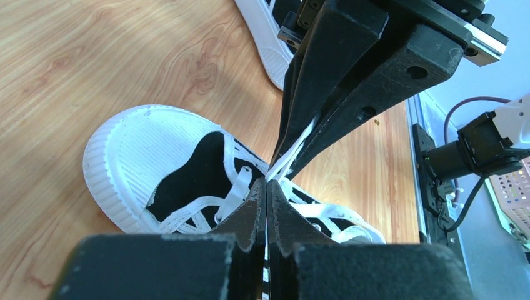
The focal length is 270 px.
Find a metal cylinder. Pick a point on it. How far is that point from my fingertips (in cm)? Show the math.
Where the fingertips would meet: at (267, 184), depth: about 14.9 cm
Metal cylinder: at (446, 157), depth: about 46.2 cm
Ahead = object depth - fingertip depth = 46.2 - 14.9 = 31.3 cm
Right of the fingertips: about 30.6 cm
Down from the fingertips: about -0.8 cm
Distance = sqrt(ahead^2 + right^2 + down^2) = sqrt(31.3^2 + 30.6^2 + (-0.8)^2) = 43.8 cm
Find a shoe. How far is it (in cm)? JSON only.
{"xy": [159, 150], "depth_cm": 15.5}
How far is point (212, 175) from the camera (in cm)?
17.2
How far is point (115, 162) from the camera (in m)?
0.140
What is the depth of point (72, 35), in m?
0.191
